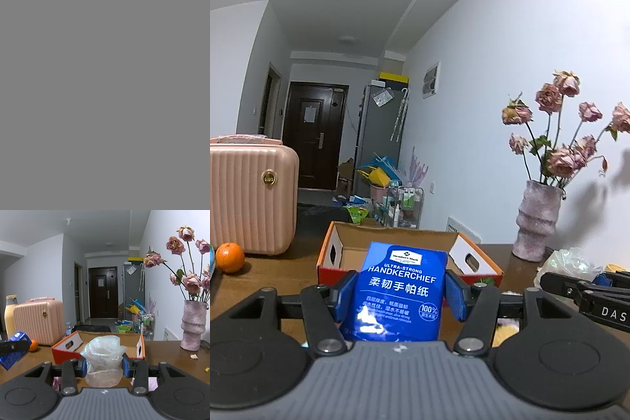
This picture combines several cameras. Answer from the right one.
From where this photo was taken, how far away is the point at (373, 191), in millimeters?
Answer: 2750 mm
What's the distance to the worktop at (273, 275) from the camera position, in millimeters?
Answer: 386 mm
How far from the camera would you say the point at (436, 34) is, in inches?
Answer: 81.9 in
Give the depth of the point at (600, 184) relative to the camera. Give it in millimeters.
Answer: 640 mm
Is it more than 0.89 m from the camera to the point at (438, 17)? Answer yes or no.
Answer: Yes
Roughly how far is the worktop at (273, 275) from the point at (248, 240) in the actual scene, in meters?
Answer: 0.098 m
